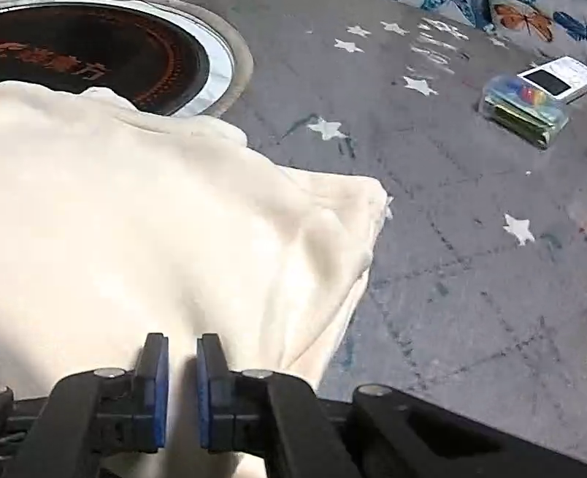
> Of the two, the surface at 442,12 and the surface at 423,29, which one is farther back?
The surface at 442,12
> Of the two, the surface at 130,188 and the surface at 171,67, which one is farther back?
The surface at 171,67
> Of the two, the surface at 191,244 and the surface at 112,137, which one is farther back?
The surface at 112,137
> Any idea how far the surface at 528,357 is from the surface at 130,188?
7 inches
